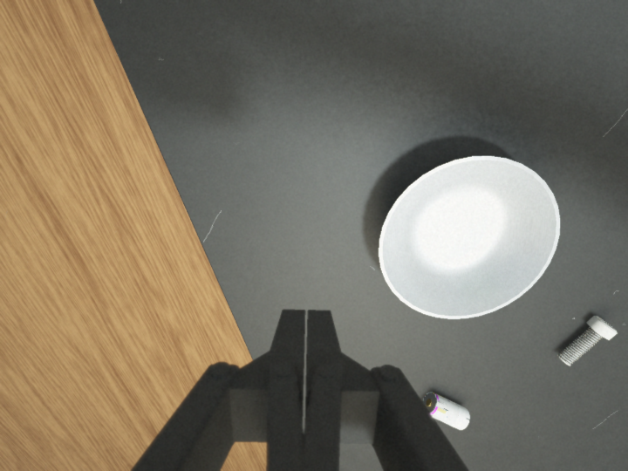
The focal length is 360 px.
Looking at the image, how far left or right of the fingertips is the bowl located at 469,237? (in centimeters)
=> My estimate is 15.7cm right.
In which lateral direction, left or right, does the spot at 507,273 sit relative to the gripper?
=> That's right.
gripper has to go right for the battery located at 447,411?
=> yes
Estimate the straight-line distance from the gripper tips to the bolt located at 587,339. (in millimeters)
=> Around 411mm to the bolt located at 587,339.
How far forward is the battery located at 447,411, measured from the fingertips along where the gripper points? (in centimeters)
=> 21.3cm in the pointing direction.
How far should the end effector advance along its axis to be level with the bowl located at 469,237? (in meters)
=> About 0.229m.
